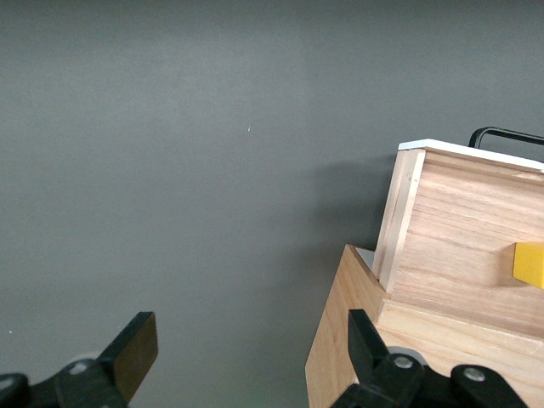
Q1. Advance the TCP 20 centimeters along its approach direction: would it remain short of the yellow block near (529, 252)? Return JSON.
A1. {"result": true}

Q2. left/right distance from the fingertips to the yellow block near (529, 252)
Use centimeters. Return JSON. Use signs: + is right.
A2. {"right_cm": 34.1}

